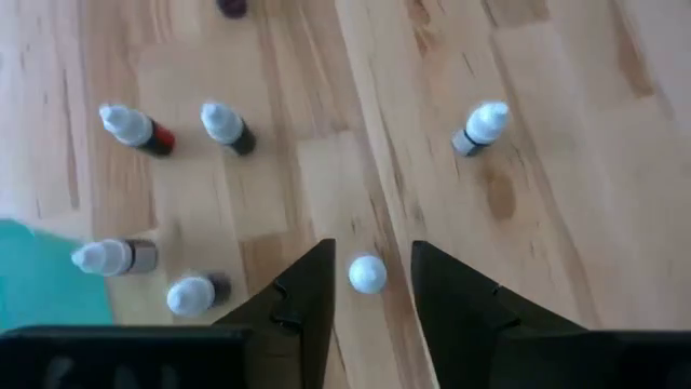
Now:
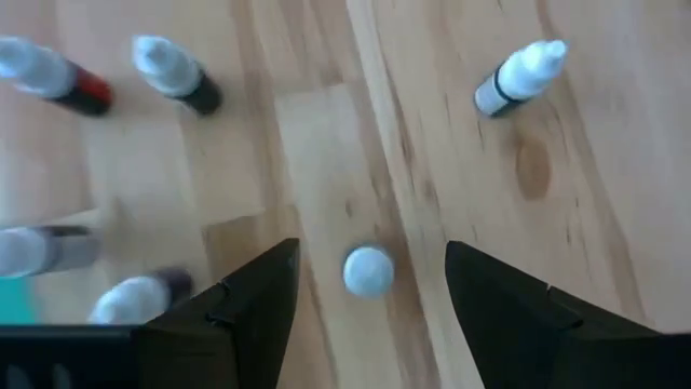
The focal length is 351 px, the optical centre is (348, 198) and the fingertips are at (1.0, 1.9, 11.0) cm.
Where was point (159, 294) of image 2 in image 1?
[208, 292]
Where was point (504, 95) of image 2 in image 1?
[471, 140]
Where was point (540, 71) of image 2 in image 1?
[493, 124]
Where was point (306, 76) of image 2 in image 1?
[320, 125]
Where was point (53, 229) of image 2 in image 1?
[130, 242]
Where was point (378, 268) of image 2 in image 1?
[376, 271]
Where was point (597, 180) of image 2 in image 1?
[554, 206]
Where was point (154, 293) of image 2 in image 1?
[206, 291]
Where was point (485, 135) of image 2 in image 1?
[461, 170]
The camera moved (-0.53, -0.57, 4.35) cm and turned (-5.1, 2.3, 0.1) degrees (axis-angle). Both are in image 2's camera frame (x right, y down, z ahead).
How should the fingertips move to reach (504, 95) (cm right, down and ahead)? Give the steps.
Match in image 1: (471, 140)
Lens distortion: small
Without the rotation = (471, 140) rotated by (5.1, -2.3, -0.1) degrees = (457, 108)
Parallax in x = 457 − 504 = -47 px
Pixels from centre = 457 − 348 = 109 px
Depth = (focal length × move right − pixels from centre × move ahead) / parallax = (351 × (-0.53) − 109 × 4.35) / (-47) = (-186.03 − 474.15) / (-47) = -660.18 / (-47) = 14.0 cm
Right of the camera = (x − centre x) × depth / focal length = (504 − 348) × 14.0 / 351 = 6.2 cm
Down from the camera = (y − centre y) × depth / focal length = (95 − 198) × 14.0 / 351 = -4.1 cm
From the fingertips = (right, down, depth) − fingertips = (6.2, -4.1, 14.0) − (1.0, 1.9, 11.0) = (5.2, -6.0, 3.0) cm
Would the fingertips close on that exact spot? no
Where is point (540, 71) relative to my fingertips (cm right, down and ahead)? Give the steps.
Match in image 1: (493, 124)
Lens distortion: small
Without the rotation = (493, 124) rotated by (5.1, -2.3, -0.1) degrees = (480, 92)
Parallax in x = 480 − 540 = -60 px
Pixels from centre = 480 − 348 = 132 px
Depth = (focal length × move right − pixels from centre × move ahead) / parallax = (351 × (-0.53) − 132 × 4.35) / (-60) = (-186.03 − 574.2) / (-60) = -760.23 / (-60) = 12.7 cm
Right of the camera = (x − centre x) × depth / focal length = (540 − 348) × 12.7 / 351 = 6.9 cm
Down from the camera = (y − centre y) × depth / focal length = (71 − 198) × 12.7 / 351 = -4.6 cm
From the fingertips = (right, down, depth) − fingertips = (6.9, -4.6, 12.7) − (1.0, 1.9, 11.0) = (5.9, -6.5, 1.7) cm
Would the fingertips close on that exact spot? no
